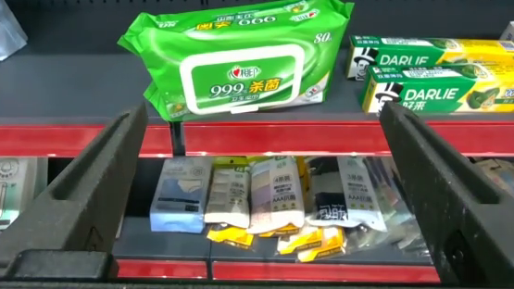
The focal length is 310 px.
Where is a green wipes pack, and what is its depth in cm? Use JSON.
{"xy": [241, 58], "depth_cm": 29.2}
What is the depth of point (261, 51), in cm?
29.0
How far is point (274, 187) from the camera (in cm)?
69.8
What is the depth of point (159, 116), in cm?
35.0
